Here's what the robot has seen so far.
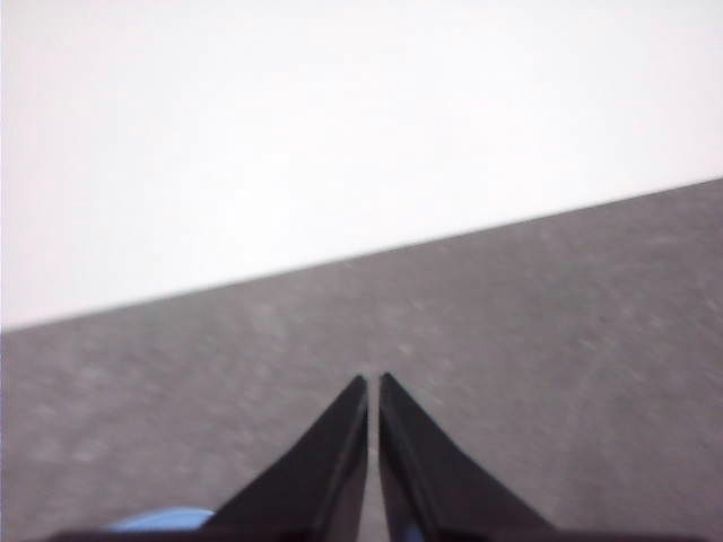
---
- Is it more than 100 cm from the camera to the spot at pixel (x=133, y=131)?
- nope
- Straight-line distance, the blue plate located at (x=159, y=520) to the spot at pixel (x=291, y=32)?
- approx. 54.4 cm
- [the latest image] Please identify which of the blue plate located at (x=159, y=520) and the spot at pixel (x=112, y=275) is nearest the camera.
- the blue plate located at (x=159, y=520)
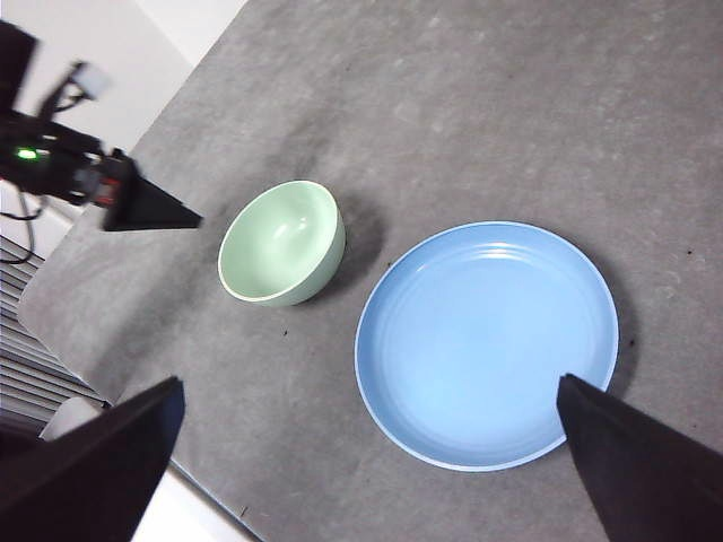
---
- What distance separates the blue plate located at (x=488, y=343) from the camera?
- approx. 40.0 cm
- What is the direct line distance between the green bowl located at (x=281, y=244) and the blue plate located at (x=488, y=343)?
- approx. 26.3 cm
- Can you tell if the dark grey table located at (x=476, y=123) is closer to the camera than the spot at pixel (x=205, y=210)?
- yep
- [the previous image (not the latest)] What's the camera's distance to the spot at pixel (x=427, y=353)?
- approx. 49.0 cm
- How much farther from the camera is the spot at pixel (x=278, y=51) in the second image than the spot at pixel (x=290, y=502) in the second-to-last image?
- 69.0 cm
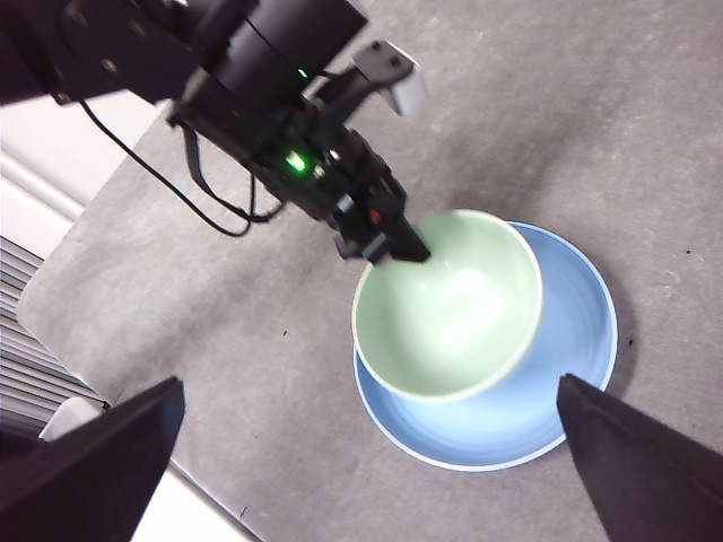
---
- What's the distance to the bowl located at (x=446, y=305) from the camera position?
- approx. 39.4 cm
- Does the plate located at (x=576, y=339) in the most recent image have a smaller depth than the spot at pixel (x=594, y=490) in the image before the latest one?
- nope
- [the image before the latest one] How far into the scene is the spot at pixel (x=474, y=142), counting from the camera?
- approx. 50.7 cm
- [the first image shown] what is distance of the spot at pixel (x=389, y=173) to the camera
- approx. 70.1 cm
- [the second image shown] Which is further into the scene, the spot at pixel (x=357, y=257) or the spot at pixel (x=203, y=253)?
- the spot at pixel (x=203, y=253)
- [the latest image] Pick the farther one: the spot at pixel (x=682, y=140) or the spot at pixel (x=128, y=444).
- the spot at pixel (x=682, y=140)
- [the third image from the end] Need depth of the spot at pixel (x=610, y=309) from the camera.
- approx. 48.4 cm
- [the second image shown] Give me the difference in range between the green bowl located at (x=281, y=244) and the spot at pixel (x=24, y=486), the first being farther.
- approx. 48.3 cm
